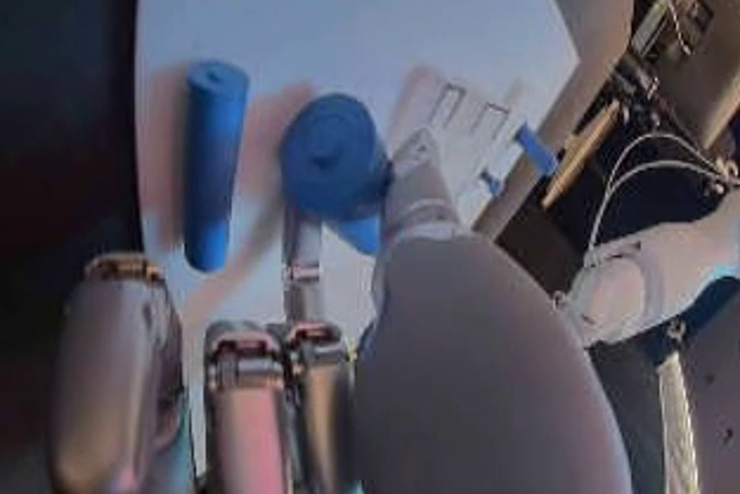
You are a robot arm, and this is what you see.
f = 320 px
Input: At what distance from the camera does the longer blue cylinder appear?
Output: 7.2 cm
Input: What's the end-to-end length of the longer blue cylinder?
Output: 5.0 cm
